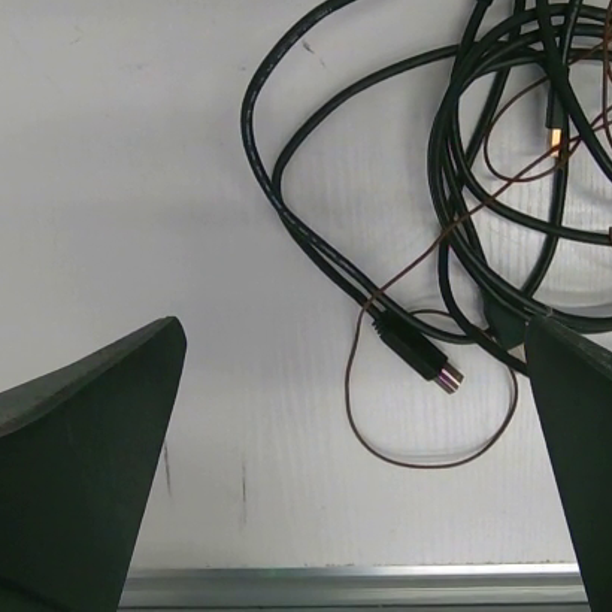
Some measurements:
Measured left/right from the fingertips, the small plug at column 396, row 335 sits 2.8 centimetres to the right.
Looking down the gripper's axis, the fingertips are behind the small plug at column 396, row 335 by 7.8 centimetres.
